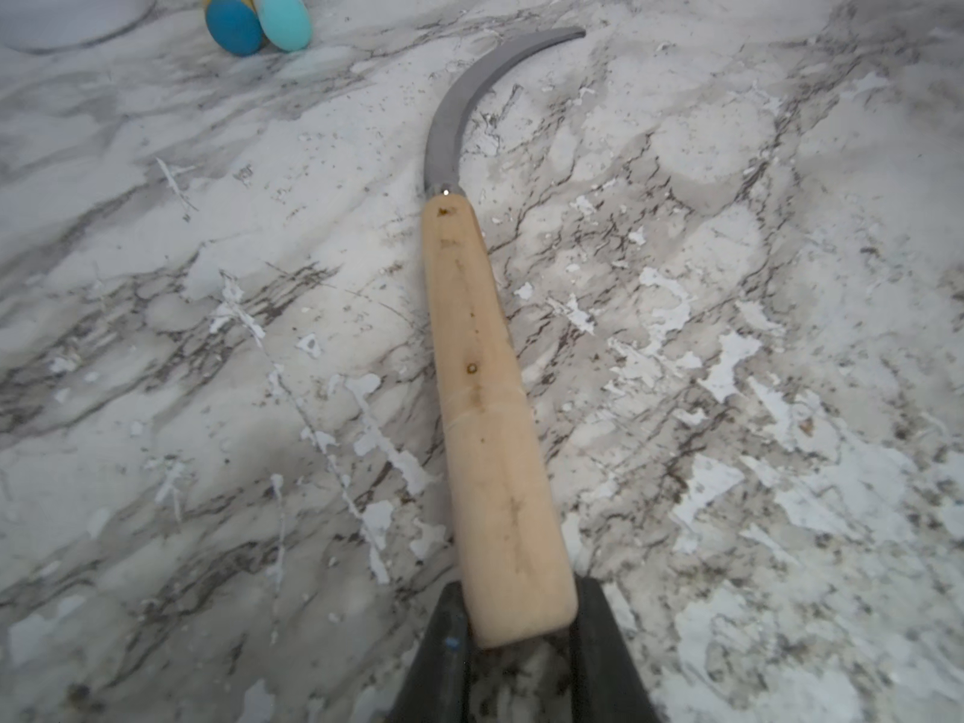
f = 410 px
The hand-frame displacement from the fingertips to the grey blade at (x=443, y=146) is 2.7 cm left, 8.9 cm up and 12.8 cm forward.
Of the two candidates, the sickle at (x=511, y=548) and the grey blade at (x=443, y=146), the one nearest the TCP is the sickle.
